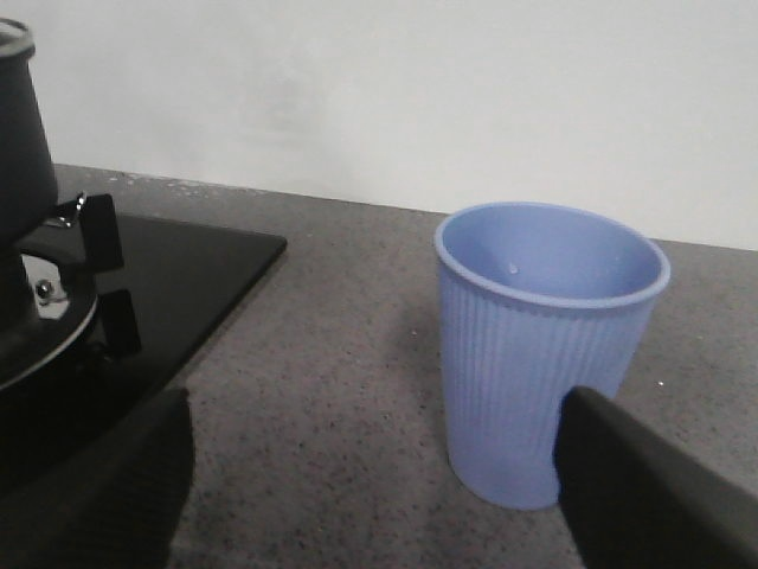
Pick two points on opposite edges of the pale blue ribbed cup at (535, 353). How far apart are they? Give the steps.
Physical size ≈ 6.9 cm
Edge pixels: (440, 309), (616, 391)
Size in the image = sqrt((616 - 440)^2 + (391 - 309)^2) = 194 px
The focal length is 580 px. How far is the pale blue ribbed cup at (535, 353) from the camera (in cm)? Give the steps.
Depth = focal length * physical size / size in the image = 580 * 6.9 / 194 = 20.6 cm
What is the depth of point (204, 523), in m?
0.23
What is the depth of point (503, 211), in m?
0.25
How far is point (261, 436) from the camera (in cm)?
27.0
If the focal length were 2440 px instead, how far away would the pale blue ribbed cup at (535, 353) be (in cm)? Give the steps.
Depth = focal length * physical size / size in the image = 2440 * 6.9 / 194 = 86.8 cm
